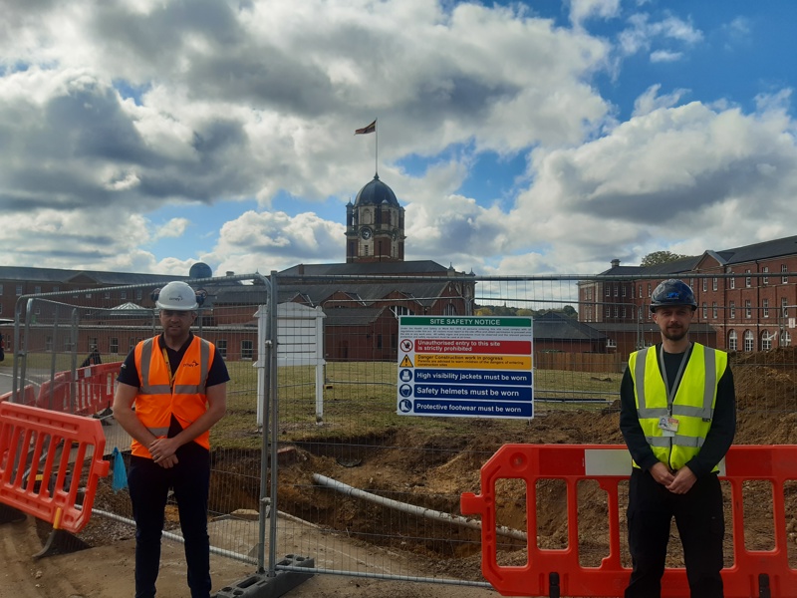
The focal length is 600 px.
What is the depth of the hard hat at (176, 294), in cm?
307.0
